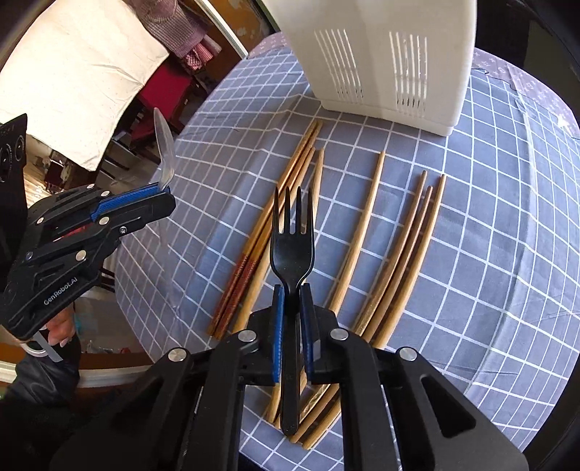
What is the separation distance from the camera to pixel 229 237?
202mm

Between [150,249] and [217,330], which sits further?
[150,249]

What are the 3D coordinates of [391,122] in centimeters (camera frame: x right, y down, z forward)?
(9.3, -10.6, 16.7)

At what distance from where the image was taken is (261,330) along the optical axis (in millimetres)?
89

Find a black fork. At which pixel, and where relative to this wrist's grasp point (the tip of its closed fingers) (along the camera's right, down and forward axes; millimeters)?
(293,249), offset (2, -30, 2)

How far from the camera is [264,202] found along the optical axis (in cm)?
19.6

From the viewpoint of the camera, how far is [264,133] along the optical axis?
0.727ft

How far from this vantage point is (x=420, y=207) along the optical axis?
14.0 centimetres

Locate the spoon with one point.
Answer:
(164,144)

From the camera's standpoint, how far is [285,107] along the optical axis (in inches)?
8.72

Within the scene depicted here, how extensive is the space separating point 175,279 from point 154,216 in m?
0.114

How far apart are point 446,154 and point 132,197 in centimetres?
23.9

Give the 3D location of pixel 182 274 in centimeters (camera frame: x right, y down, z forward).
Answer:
(-11.2, 3.8, 21.6)

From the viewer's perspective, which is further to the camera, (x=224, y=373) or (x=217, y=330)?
(x=217, y=330)

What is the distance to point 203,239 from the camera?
21.5 centimetres

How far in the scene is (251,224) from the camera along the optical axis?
0.643ft

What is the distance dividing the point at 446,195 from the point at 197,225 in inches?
9.22

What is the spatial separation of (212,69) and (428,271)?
148.3 cm

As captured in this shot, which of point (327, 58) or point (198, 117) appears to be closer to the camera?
point (327, 58)
